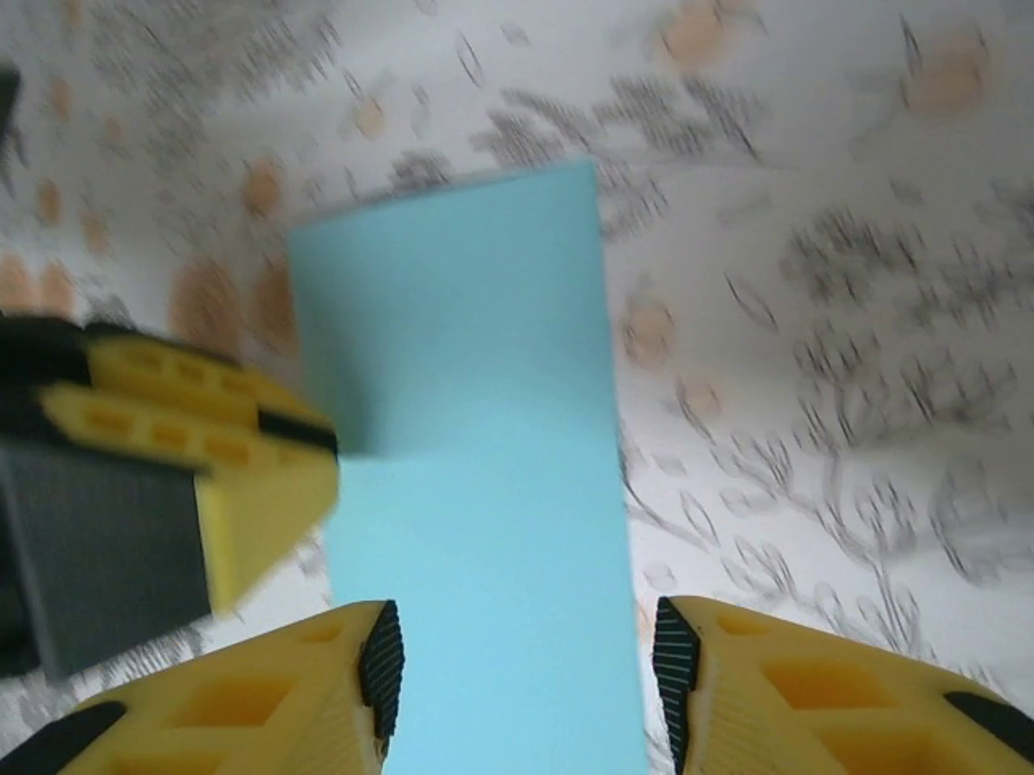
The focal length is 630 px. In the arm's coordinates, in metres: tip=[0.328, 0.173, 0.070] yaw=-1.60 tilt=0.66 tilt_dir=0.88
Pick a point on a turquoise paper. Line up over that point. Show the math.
Turquoise paper: pixel (454, 323)
Going straight down, the gripper lands at: (658, 531)
Gap right in the picture ≈ -0.053 m
Gap up in the picture ≈ 0.049 m
Picture right, in the arm's axes = (cos(yaw), sin(yaw)) = (cos(-1.60), sin(-1.60)) = (-0.029, -1.000)
Picture up, in the arm's axes = (-sin(yaw), cos(yaw)) = (1.000, -0.029)
Move = gap right × picture right + gap up × picture up = -0.053 × (-0.029, -1.000) + 0.049 × (1.000, -0.029) = (0.051, 0.052) m
Goal = tip + move = (0.328, 0.173) + (0.051, 0.052) = (0.379, 0.225) m
Distance to move = √(0.051² + 0.052²) = 0.073 m
Lined up before moving (within 0.02 m)? 0.073 ≥ 0.02, so no
